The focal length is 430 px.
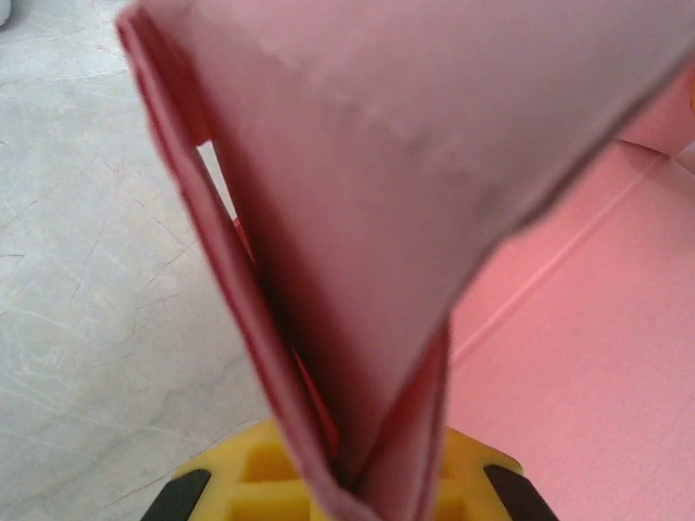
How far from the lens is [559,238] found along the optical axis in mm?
141

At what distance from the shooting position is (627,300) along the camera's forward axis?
0.134 m

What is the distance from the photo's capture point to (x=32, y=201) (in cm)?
14.1

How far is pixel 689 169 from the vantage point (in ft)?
0.495

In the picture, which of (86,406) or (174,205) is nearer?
(86,406)

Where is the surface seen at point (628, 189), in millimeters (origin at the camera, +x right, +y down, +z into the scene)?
(101, -25, 148)

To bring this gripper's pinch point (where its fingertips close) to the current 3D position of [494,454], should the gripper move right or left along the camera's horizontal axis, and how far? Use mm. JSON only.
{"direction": "right", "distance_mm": 23}

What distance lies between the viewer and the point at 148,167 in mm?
147

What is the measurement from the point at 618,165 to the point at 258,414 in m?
0.147

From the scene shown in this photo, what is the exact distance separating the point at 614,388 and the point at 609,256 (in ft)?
0.139

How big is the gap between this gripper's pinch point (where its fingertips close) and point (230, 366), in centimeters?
4.5

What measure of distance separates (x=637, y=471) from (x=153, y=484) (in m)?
0.131

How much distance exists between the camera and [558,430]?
11.9 centimetres

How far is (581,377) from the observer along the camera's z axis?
12.4 centimetres

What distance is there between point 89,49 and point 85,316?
109mm

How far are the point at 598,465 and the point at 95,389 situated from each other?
142 mm

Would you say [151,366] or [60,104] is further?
[60,104]

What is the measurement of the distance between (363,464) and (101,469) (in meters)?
0.087

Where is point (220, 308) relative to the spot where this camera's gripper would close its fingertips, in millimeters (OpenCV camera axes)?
(-37, -21, 37)

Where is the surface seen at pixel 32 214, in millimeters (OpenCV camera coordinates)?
(-102, -16, 139)

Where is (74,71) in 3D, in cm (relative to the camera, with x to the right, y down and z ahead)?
(-10.2, -7.3, 16.2)

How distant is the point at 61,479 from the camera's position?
4.38 inches

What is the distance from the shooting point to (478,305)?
0.132 meters

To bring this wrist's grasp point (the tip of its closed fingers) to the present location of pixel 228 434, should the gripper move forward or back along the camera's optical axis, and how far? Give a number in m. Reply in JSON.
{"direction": "forward", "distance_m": 0.024}

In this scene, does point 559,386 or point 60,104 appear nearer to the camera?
point 559,386
